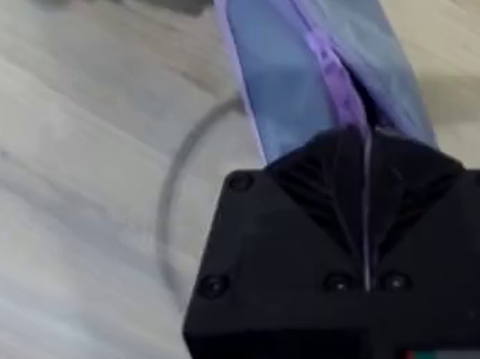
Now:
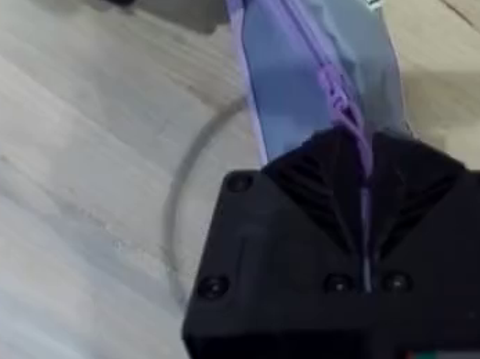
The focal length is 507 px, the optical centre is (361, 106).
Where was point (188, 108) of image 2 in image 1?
[183, 94]
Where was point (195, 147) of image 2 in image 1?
[192, 130]
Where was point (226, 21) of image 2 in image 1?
[210, 2]
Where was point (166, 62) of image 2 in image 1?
[159, 50]
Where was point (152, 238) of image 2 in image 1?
[156, 221]
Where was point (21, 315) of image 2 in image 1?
[31, 306]
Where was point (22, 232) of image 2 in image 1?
[27, 224]
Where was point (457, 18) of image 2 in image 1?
out of view
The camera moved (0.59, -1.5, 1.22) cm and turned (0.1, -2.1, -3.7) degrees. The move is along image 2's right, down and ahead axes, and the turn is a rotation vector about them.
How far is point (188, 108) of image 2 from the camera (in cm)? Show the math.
Same point in image 1: (183, 94)
Lens distortion: small
With the camera's turn undone = (183, 94) rotated by (-0.1, 2.1, 3.7) degrees = (205, 84)
Disparity in y = 84 - 108 = -24 px
Pixels from centre = 84 - 106 = -22 px
Depth = (focal length · move down - pixels from centre · move ahead) / disparity = (507 · (-1.5) - (-22) · 1.22) / (-24) = (-760.5 - (-26.84)) / (-24) = -733.66 / (-24) = 30.6 cm
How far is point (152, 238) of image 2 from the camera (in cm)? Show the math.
Same point in image 1: (156, 221)
Lens distortion: small
With the camera's turn undone = (156, 221) rotated by (-0.1, 2.1, 3.7) degrees = (170, 208)
Disparity in y = 208 - 238 = -30 px
Pixels from centre = 208 - 106 = 102 px
Depth = (focal length · move down - pixels from centre · move ahead) / disparity = (507 · (-1.5) - 102 · 1.22) / (-30) = (-760.5 - 124.44) / (-30) = -884.94 / (-30) = 29.5 cm
